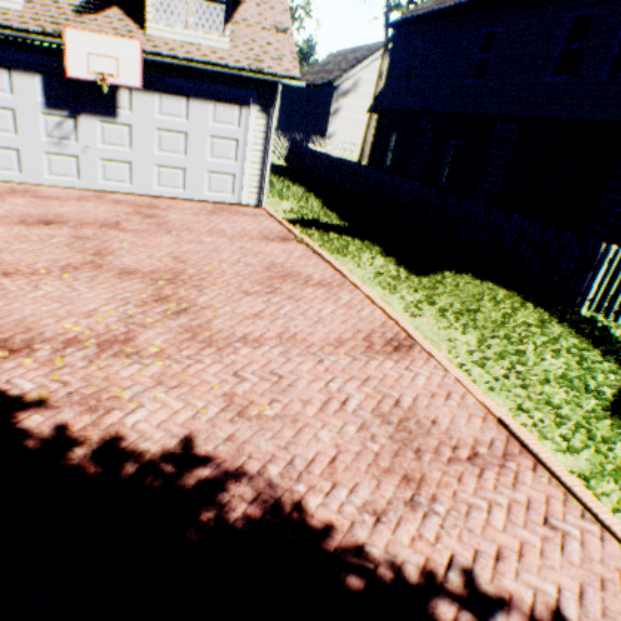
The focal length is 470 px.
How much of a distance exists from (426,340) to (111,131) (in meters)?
10.5

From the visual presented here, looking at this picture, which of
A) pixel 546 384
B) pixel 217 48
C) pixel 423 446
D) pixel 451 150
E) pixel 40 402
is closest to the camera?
pixel 40 402

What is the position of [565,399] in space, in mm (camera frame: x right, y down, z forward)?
(3587, 1311, 6944)

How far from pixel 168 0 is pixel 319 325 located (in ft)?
63.9

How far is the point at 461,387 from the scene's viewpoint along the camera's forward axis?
6.61 m

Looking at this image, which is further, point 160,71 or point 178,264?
point 160,71

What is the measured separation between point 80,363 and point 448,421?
4.45 meters

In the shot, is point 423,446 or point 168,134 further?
point 168,134

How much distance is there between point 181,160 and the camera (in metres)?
14.1

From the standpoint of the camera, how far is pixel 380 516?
13.7ft

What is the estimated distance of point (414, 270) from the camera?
11.0 meters

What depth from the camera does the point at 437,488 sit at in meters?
4.68

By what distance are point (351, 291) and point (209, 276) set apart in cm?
272

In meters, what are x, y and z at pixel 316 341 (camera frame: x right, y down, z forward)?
(0.07, 0.50, 7.05)

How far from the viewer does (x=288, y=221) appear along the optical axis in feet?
46.5

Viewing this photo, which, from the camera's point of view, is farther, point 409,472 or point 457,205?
point 457,205

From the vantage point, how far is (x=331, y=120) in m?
51.1

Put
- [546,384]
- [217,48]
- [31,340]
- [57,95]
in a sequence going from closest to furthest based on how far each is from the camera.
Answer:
[31,340] < [546,384] < [57,95] < [217,48]

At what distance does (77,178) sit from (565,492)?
1357 cm

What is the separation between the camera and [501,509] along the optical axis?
15.1 feet

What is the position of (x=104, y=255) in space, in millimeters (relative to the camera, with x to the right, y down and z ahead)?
(-3860, -983, 8772)

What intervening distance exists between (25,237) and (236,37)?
27.9ft

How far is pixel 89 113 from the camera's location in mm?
12904
